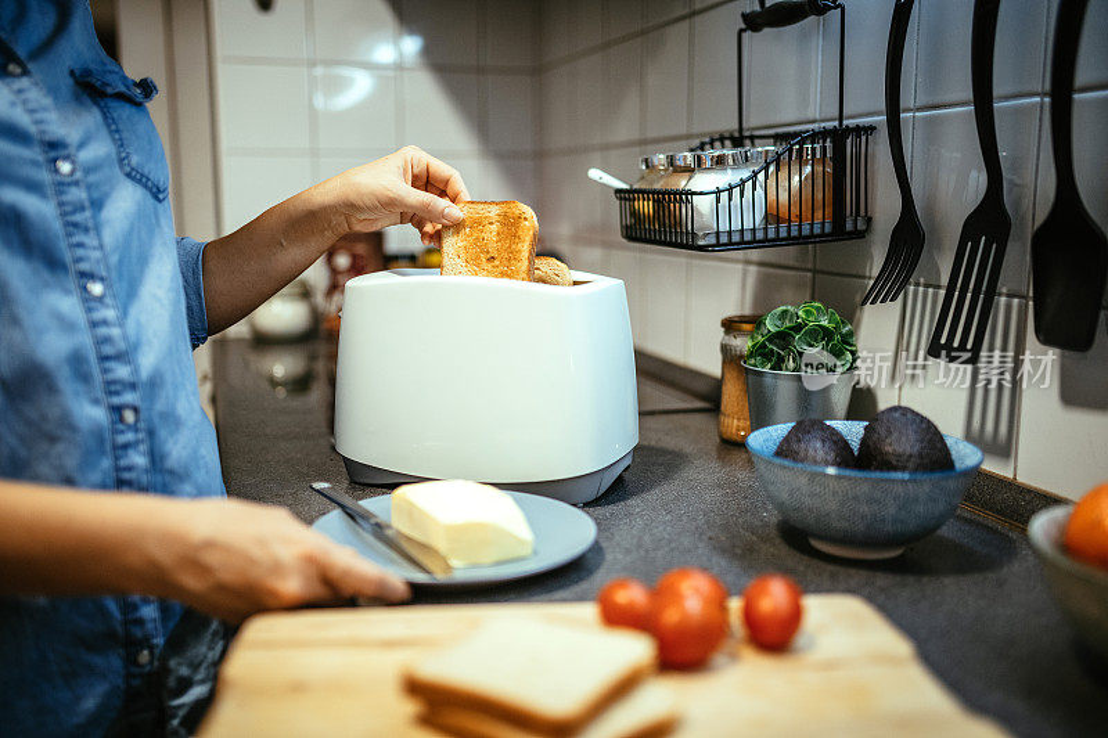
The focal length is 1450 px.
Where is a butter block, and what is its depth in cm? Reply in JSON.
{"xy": [463, 521], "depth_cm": 101.0}
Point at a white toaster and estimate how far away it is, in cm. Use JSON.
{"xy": [485, 382], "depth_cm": 115.6}
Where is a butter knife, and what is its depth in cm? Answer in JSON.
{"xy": [387, 533], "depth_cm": 104.4}
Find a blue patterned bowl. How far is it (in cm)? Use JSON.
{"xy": [860, 495], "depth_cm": 103.5}
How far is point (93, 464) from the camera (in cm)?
104.3
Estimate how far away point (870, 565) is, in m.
1.075
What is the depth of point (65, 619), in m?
1.034
